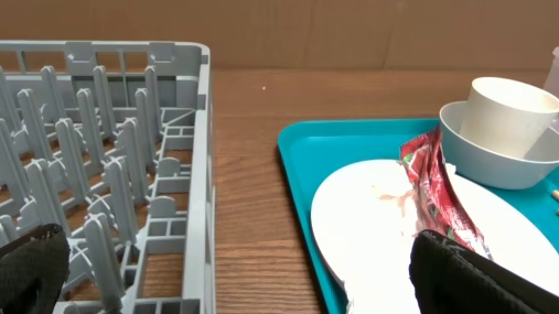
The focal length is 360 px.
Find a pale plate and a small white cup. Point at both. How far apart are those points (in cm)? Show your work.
Pale plate: pixel (362, 242), depth: about 28.4 cm
Small white cup: pixel (513, 109), depth: about 33.1 cm
Gap in the image plane: about 19.1 cm
Depth gap = 33.1 - 28.4 = 4.7 cm
Straight-line distance = sqrt(gap in the image plane^2 + depth gap^2) = sqrt(19.1^2 + 4.7^2) = 19.7 cm
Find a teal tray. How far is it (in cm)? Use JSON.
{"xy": [322, 144], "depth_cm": 42.0}
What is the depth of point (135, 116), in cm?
42.2
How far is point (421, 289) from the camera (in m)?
0.09
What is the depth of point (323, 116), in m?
0.48
